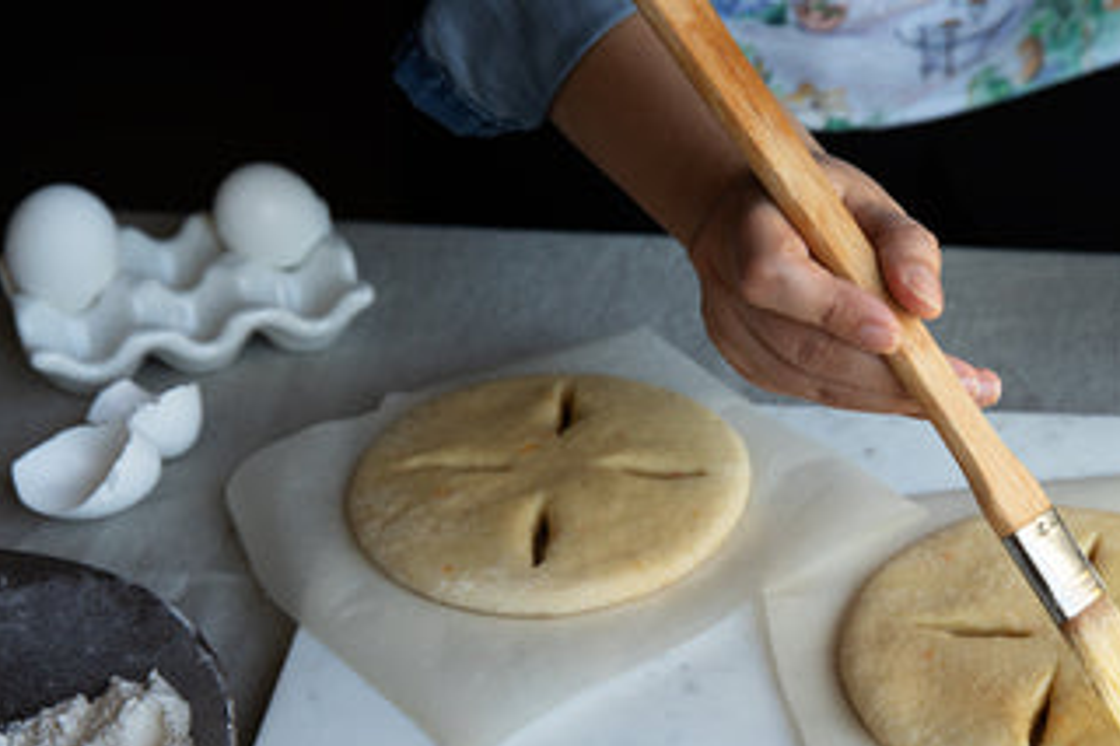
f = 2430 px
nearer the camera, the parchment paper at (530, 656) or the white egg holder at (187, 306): parchment paper
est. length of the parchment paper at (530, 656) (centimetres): 27
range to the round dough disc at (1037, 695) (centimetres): 94
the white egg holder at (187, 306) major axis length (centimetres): 17
